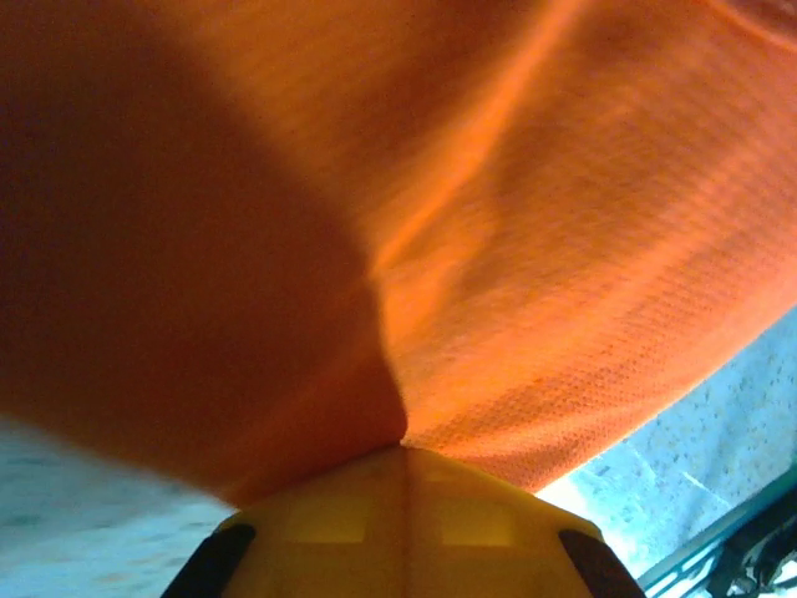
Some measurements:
In the tool frame, the up-or-down offset from the tool line to the orange fabric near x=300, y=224 is 49mm up.
Along the tool axis, the orange fabric sits beyond the tool tip by 5mm.
Centering the tool tip on the orange fabric calls for a sideways translation of 17mm left.
